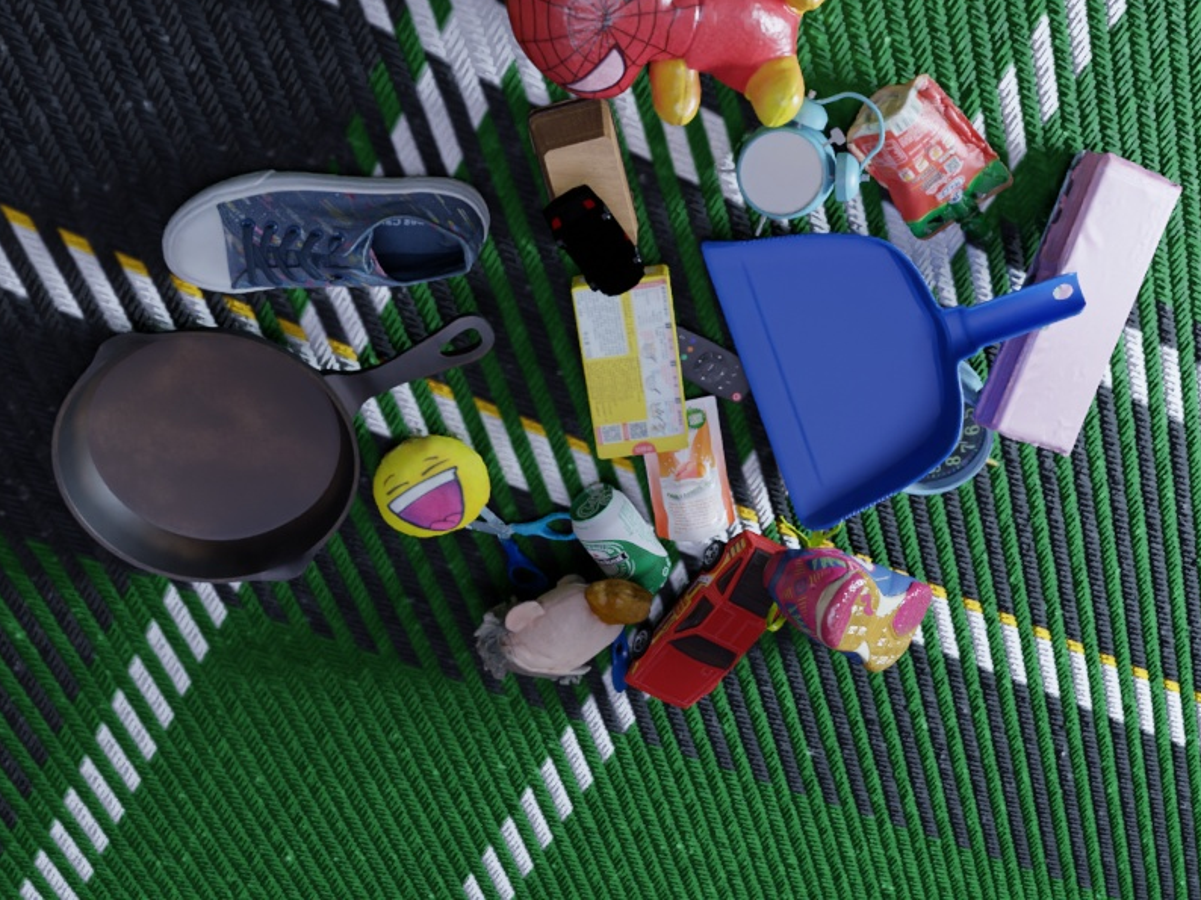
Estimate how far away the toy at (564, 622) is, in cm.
117.2
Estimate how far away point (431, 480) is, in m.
1.10
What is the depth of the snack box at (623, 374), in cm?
108.9
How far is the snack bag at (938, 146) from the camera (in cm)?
105.4
